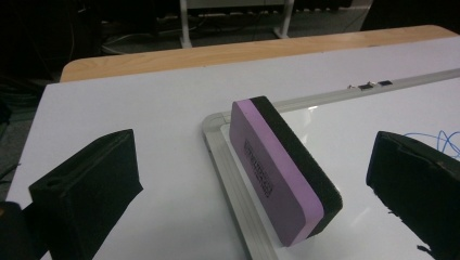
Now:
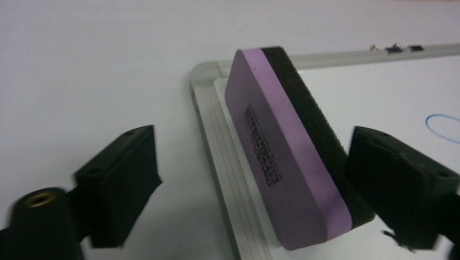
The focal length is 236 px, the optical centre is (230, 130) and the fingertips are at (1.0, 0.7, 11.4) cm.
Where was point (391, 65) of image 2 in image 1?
[365, 99]
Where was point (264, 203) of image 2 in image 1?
[265, 211]
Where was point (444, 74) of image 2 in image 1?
[413, 100]
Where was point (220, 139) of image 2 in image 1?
[228, 169]
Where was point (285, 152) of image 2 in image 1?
[272, 167]
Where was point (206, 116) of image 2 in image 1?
[216, 154]
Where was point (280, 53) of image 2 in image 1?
[264, 100]
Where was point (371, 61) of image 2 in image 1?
[347, 97]
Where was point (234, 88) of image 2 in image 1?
[235, 129]
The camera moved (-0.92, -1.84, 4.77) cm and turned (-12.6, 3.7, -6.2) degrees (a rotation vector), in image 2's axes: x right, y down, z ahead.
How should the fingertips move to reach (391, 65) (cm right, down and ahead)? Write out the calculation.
Same point in image 1: (365, 99)
Lens distortion: small
Corrected for the turn = (365, 99) rotated by (12.6, -3.7, 6.2) degrees = (357, 61)
Parallax in x = 357 − 391 = -34 px
Pixels from centre = 357 − 230 = 127 px
Depth = (focal length × move right − pixels from centre × move ahead) / parallax = (236 × (-0.92) − 127 × 4.77) / (-34) = (-217.12 − 605.79) / (-34) = -822.91 / (-34) = 24.2 cm
Right of the camera ≈ 16.7 cm
Down from the camera ≈ -6.7 cm
From the fingertips = (right, down, depth) − fingertips = (16.7, -6.7, 24.2) − (1.0, 0.7, 11.4) = (15.7, -7.4, 12.8) cm
Between the fingers? no
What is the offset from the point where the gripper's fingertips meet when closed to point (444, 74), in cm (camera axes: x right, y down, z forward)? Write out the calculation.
Same point in image 1: (413, 100)
Lens distortion: small
Corrected for the turn = (413, 100) rotated by (12.6, -3.7, 6.2) degrees = (402, 67)
Parallax in x = 402 − 444 = -42 px
Pixels from centre = 402 − 230 = 172 px
Depth = (focal length × move right − pixels from centre × move ahead) / parallax = (236 × (-0.92) − 172 × 4.77) / (-42) = (-217.12 − 820.44) / (-42) = -1037.56 / (-42) = 24.7 cm
Right of the camera ≈ 22.6 cm
Down from the camera ≈ -6.0 cm
From the fingertips = (right, down, depth) − fingertips = (22.6, -6.0, 24.7) − (1.0, 0.7, 11.4) = (21.6, -6.7, 13.3) cm
Between the fingers? no
